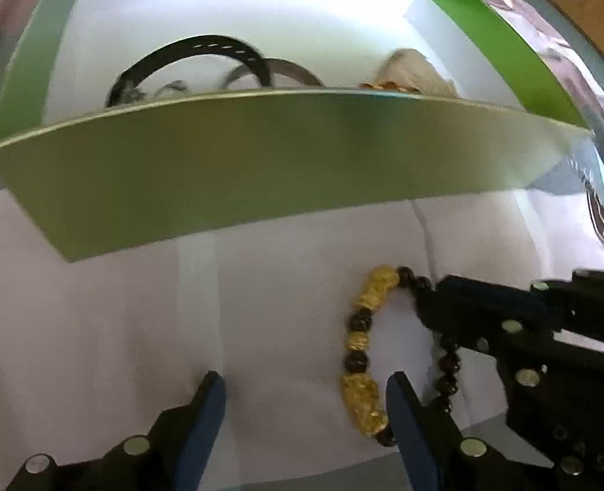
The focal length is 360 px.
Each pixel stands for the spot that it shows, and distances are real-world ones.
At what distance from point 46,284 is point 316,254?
0.110 metres

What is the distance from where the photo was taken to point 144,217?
0.112 meters

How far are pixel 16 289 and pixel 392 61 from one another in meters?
0.210

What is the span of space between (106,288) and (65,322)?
21 mm

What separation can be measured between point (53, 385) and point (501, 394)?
0.635ft

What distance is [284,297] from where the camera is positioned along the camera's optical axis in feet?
0.441

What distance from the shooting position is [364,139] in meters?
0.112

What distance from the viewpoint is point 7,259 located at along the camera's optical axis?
108 mm

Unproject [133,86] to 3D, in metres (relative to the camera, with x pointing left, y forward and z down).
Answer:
(0.071, 0.128, -0.069)

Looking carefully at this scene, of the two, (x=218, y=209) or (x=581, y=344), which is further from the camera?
(x=581, y=344)

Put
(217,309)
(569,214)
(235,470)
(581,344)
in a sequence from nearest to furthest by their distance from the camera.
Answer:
(235,470), (217,309), (581,344), (569,214)

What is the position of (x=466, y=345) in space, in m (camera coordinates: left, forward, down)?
(-0.062, 0.119, 0.036)

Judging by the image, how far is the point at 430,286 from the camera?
0.146 metres

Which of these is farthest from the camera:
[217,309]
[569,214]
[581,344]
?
[569,214]

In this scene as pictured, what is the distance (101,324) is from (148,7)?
218 millimetres

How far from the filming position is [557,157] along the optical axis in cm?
17.0

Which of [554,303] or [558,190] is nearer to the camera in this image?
[554,303]

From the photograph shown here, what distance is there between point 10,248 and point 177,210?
79 mm

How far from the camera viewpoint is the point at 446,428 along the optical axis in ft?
0.252

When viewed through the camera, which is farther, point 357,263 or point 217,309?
point 357,263

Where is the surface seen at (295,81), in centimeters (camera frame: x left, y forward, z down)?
(0.4, 18.9, -9.5)

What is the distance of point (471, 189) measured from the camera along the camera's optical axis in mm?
184

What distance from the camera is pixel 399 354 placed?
137 millimetres
